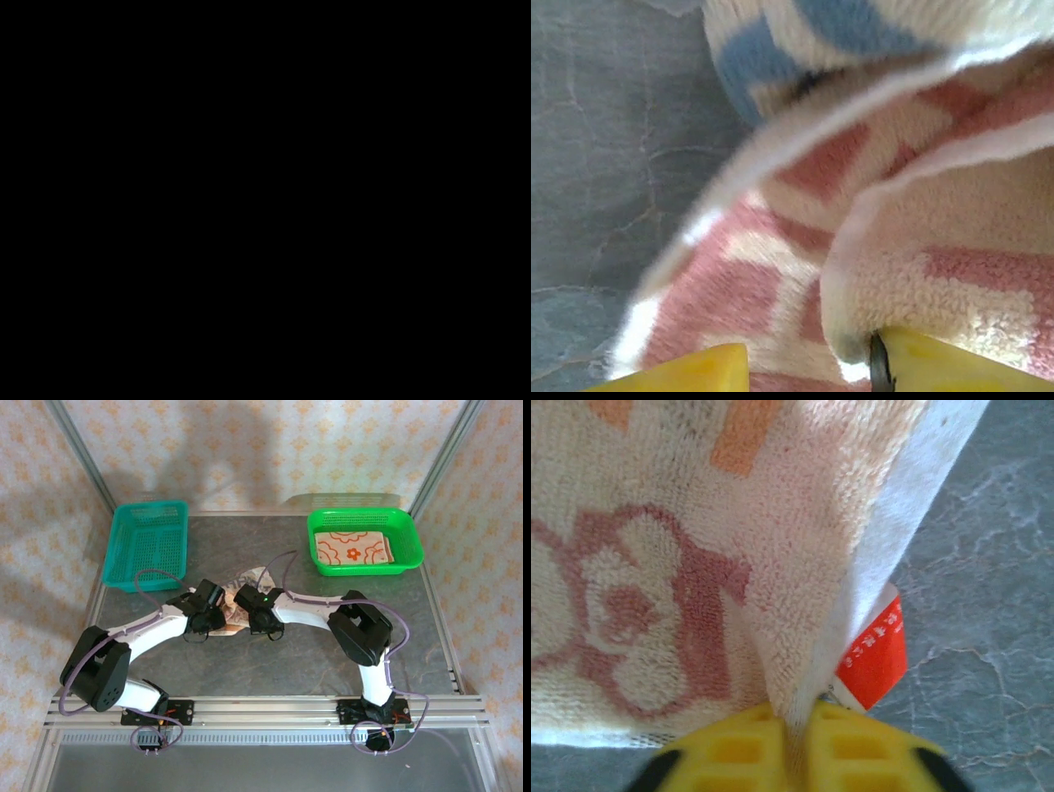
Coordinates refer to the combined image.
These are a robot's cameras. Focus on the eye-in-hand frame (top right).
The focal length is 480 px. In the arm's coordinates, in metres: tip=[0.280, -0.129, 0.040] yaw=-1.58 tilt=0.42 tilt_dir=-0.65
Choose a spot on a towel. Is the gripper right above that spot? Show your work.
Towel: pixel (970, 247)
Where the gripper would land: (784, 308)
Gap right in the image ≈ 0.036 m
Gap up in the image ≈ 0.018 m
Image right, in the arm's axes = (cos(yaw), sin(yaw)) = (cos(-1.58), sin(-1.58)) = (-0.009, -1.000)
Image up, in the arm's axes = (-sin(yaw), cos(yaw)) = (1.000, -0.009)
Move = gap right × image right + gap up × image up = 0.036 × (-0.009, -1.000) + 0.018 × (1.000, -0.009) = (0.018, -0.036) m
Target = tip + move = (0.280, -0.129) + (0.018, -0.036) = (0.298, -0.165) m
Length of the move = √(0.018² + (-0.036)²) = 0.040 m
Lined up (within 0.02 m)? 0.040 ≥ 0.02, so no
